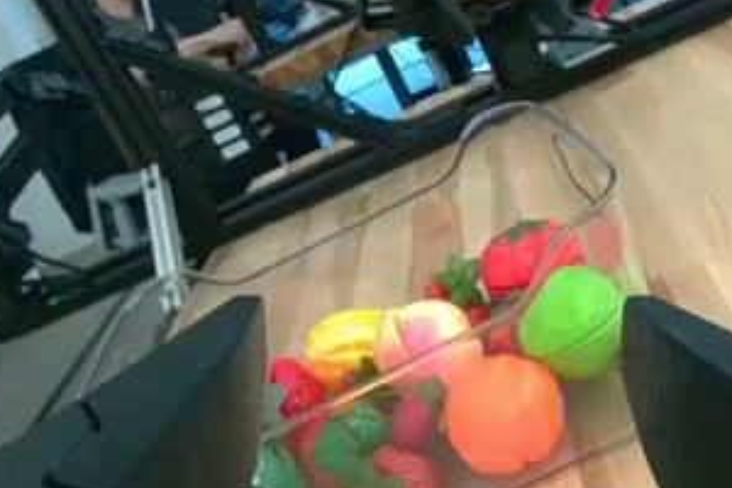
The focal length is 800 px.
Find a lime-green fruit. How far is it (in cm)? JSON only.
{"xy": [569, 333], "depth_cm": 30.5}
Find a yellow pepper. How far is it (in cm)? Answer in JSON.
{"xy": [340, 340], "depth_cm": 37.2}
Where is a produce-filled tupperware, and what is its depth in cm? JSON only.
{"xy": [374, 455], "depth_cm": 31.4}
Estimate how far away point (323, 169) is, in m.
0.839
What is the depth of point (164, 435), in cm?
6.7
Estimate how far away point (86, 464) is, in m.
0.061
